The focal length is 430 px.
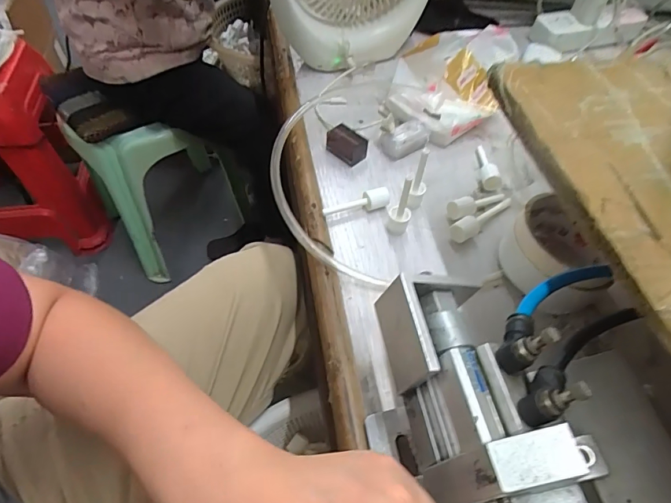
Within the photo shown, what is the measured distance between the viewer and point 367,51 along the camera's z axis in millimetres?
545

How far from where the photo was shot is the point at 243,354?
39.6 centimetres

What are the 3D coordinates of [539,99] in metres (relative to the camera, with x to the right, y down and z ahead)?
(0.132, -0.099, 0.275)

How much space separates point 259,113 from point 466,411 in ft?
2.47

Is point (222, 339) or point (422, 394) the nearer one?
point (422, 394)

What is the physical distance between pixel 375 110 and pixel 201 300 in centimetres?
29.1

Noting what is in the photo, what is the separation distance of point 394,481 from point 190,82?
829 mm

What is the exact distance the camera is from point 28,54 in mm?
1072

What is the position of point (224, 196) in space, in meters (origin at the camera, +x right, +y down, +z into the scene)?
(-0.346, -0.173, 1.334)

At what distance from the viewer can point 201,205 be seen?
4.403 ft

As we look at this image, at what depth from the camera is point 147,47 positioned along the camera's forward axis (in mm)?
768

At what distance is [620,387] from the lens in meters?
0.25

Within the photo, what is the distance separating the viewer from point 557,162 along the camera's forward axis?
238 millimetres

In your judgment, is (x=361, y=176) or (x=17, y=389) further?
(x=361, y=176)

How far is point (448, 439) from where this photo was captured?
21.3 centimetres

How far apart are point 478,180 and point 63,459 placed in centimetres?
44.3

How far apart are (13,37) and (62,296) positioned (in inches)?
42.31

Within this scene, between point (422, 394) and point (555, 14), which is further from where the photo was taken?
point (555, 14)

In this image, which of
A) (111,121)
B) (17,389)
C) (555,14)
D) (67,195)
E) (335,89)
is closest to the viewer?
(17,389)

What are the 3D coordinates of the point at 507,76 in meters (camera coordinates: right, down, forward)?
(0.117, -0.120, 0.289)

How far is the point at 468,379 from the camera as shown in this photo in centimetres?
20.9

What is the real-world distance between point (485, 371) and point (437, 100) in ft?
1.02

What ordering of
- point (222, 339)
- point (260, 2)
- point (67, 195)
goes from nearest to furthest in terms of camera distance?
point (222, 339) < point (260, 2) < point (67, 195)
